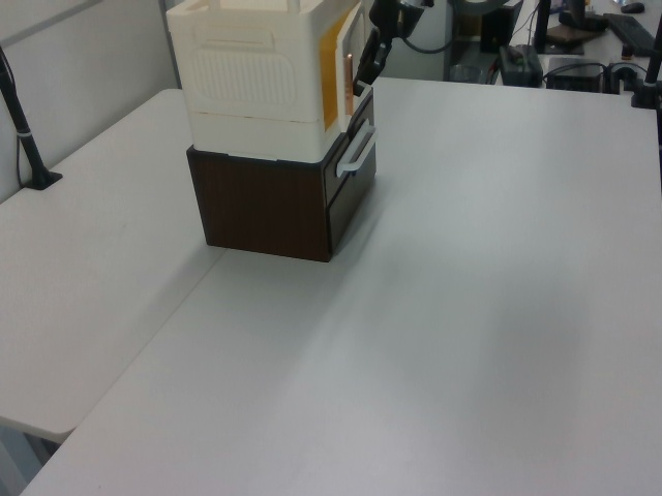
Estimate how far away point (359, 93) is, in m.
1.07
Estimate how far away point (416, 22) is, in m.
0.97
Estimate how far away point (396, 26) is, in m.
0.96
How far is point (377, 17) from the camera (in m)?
0.97
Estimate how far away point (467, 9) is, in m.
0.84
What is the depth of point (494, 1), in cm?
81.8
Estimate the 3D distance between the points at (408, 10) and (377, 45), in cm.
7.0
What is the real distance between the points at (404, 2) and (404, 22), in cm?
2.9
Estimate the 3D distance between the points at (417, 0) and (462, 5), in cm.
11.7
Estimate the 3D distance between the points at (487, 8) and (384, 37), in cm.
19.4
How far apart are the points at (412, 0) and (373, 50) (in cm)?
9.9
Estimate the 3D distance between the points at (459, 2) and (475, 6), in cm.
2.1
